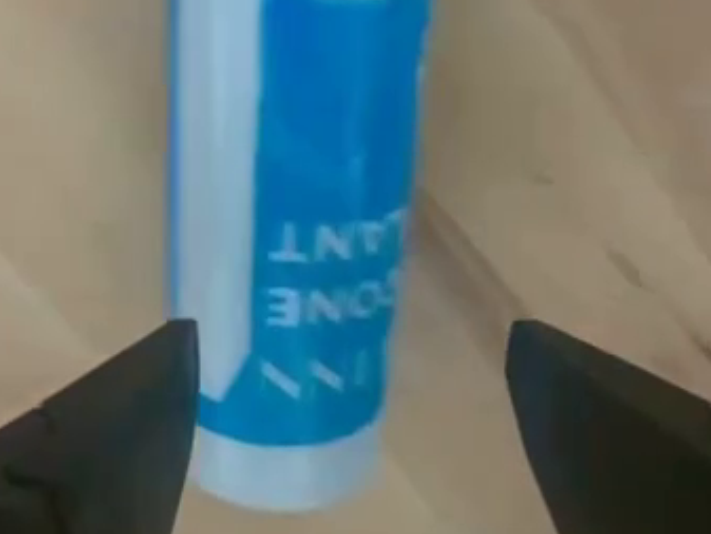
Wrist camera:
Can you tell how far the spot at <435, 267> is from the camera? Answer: 172 millimeters
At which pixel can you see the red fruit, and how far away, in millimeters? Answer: I don't see any red fruit in this image.
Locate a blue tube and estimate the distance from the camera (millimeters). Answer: <306, 165>, 115 millimeters
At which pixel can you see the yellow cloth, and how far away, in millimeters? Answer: I can't answer that: there isn't a yellow cloth in the photo.
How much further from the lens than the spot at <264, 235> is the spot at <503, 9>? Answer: 29 millimeters
